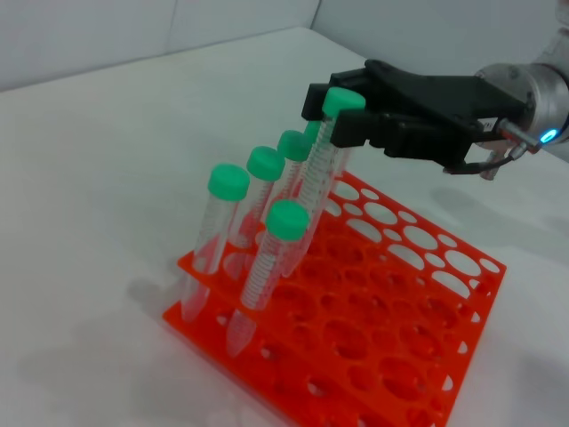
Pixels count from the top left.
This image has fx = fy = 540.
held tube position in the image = (268, 259)
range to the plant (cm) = Plant not found
